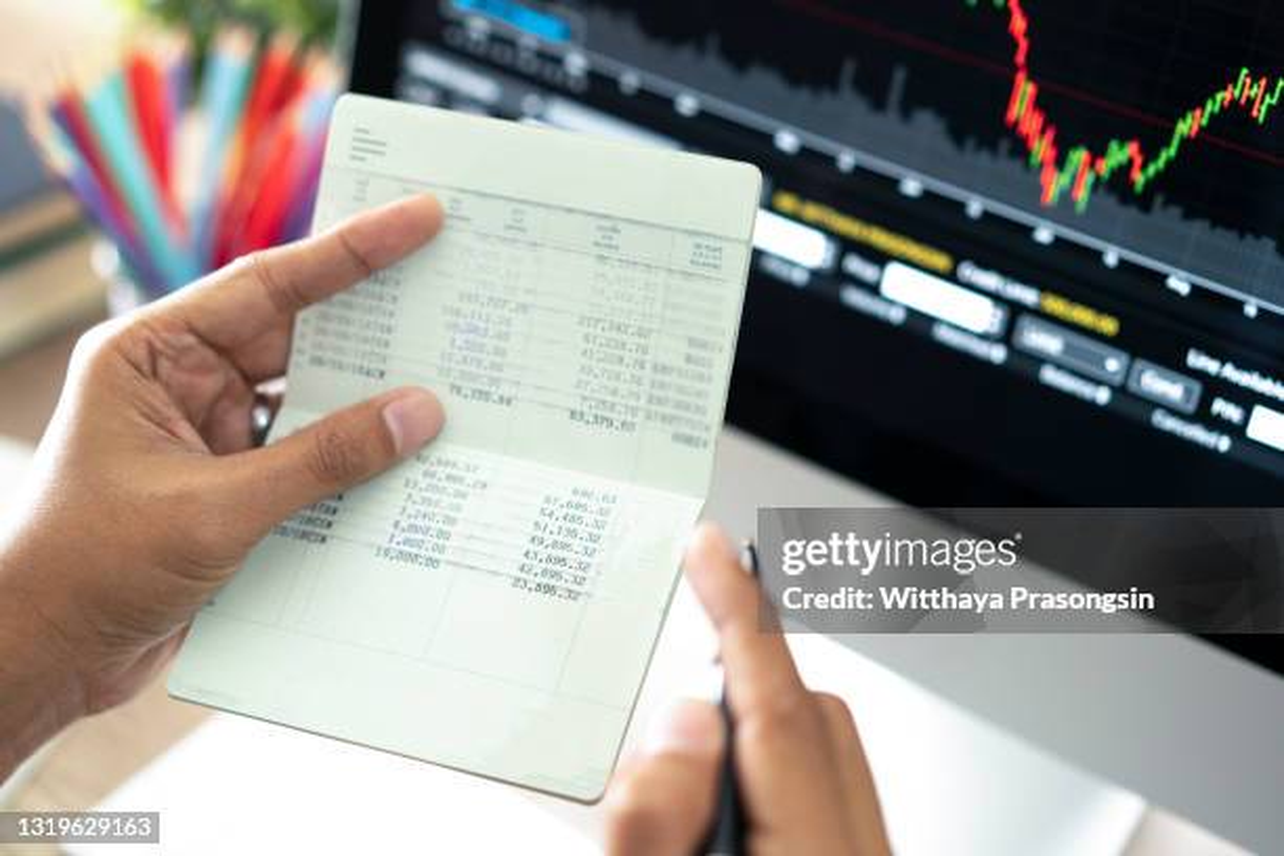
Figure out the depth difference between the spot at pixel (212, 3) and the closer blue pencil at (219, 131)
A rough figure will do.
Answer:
The distance from the camera to the spot at pixel (212, 3) minus the distance to the blue pencil at (219, 131) comes out to 12 centimeters.
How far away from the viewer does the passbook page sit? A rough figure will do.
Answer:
From the look of it, the passbook page is 61 centimeters from the camera.
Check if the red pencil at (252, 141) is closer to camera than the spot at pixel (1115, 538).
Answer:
No
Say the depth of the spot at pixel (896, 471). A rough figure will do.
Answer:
From where the picture was taken, the spot at pixel (896, 471) is about 65 centimeters away.
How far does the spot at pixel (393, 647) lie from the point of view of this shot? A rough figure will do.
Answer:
From the lens, the spot at pixel (393, 647) is about 59 centimeters away.
